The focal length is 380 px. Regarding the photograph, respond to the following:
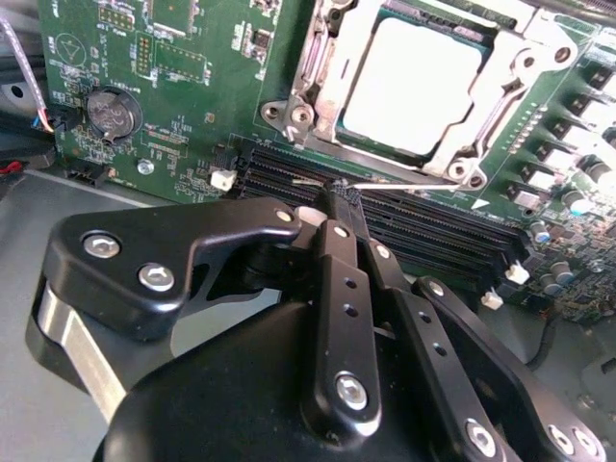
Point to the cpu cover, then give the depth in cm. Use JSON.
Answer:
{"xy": [333, 83], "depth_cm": 14.2}

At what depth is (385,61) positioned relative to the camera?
13.5cm

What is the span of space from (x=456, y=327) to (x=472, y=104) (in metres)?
0.085

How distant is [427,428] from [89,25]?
175 mm

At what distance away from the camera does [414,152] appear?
15.6cm

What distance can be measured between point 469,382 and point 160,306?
6.3 centimetres

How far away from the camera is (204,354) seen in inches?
2.62

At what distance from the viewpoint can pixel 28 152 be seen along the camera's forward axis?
0.172 m

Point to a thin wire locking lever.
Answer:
(395, 186)

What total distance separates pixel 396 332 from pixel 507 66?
10.4 cm

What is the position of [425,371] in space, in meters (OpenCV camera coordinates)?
(0.024, 0.029, 0.077)

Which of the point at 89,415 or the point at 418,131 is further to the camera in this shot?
the point at 418,131

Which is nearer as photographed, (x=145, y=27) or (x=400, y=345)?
(x=400, y=345)

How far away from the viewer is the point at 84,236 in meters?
0.073

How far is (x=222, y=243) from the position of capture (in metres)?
0.093

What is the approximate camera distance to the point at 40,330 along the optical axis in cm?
7.7

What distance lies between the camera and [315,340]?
74 mm

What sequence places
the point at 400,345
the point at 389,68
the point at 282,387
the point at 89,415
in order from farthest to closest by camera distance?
the point at 389,68 → the point at 89,415 → the point at 400,345 → the point at 282,387

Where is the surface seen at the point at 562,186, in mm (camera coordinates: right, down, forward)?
(113, -19, 166)
